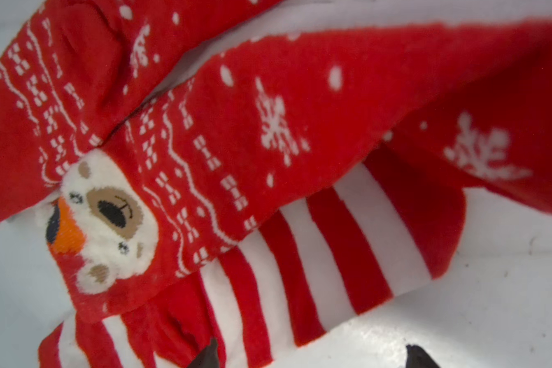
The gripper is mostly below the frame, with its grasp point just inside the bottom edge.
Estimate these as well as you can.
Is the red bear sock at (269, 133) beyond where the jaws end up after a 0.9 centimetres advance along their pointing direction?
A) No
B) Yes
B) Yes
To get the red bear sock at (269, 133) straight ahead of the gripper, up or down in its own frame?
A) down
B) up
B) up
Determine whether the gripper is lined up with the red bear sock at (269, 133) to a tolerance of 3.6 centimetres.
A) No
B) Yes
A) No
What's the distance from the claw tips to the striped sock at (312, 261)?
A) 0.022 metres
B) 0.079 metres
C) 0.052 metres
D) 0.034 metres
D) 0.034 metres
